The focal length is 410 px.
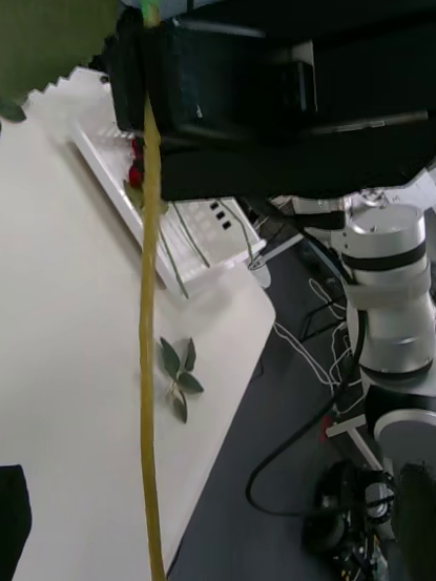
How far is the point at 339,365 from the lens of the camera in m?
3.46

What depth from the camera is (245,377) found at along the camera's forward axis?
0.78 m

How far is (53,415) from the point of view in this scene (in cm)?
42.9

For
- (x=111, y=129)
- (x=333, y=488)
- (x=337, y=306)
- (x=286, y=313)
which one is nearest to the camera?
(x=111, y=129)

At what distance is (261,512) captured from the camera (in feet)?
6.02

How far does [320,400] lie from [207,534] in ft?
5.11

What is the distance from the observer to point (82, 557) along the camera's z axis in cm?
38.4

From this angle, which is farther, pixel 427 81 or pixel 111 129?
pixel 111 129

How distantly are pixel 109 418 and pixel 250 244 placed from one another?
0.49 m

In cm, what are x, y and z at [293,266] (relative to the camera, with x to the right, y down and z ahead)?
(72.0, -23.4, 393.6)

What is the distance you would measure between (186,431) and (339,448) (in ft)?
8.19

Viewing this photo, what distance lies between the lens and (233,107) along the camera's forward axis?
109mm

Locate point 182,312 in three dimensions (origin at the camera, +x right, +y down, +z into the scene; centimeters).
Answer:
(-6.2, 3.7, 71.4)

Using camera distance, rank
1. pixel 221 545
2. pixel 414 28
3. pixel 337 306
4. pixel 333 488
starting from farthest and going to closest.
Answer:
pixel 337 306 > pixel 333 488 > pixel 221 545 > pixel 414 28

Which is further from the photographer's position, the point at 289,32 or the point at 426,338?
the point at 426,338

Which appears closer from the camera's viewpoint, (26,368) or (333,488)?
(26,368)

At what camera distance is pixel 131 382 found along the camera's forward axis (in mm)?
541

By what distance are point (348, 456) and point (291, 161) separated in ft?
9.89

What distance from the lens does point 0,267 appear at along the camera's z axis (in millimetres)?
465

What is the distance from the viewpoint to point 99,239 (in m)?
0.63

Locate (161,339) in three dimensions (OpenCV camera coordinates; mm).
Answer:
(-85, 73, 620)

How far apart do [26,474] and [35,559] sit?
0.07 metres

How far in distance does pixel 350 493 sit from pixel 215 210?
1926 millimetres
